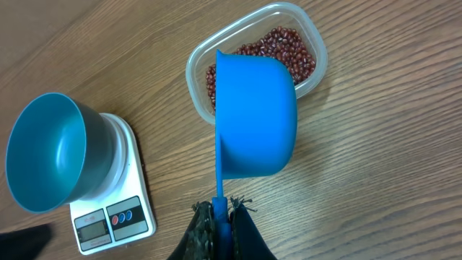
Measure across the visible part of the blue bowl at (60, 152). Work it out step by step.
Actual size ≈ 16.4 cm
Opposite edges: (28, 211), (83, 105)
Size in the image = √((83 - 28)² + (211 - 105)²) = 119 px
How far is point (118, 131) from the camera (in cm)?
36.7
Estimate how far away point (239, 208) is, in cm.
8.3
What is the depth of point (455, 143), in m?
0.250
